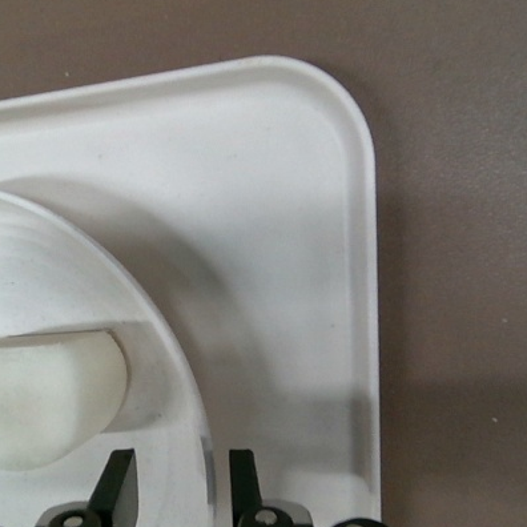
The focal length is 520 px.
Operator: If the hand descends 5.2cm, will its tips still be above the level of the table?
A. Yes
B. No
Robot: B.
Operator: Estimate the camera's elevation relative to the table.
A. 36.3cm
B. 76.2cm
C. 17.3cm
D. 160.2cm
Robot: C.
